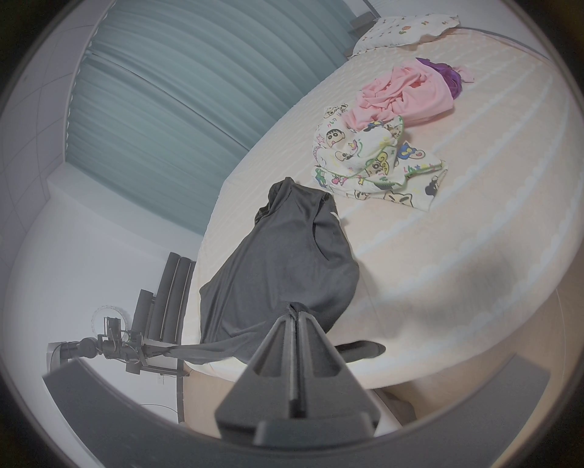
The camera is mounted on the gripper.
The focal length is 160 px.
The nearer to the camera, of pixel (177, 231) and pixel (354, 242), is pixel (354, 242).
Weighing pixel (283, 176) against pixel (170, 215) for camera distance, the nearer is pixel (283, 176).
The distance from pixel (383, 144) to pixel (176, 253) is 258.4 cm.
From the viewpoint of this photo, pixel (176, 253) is 198.3 cm away.
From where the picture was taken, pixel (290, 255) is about 32.1 cm away.
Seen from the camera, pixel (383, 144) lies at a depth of 18.8 cm.
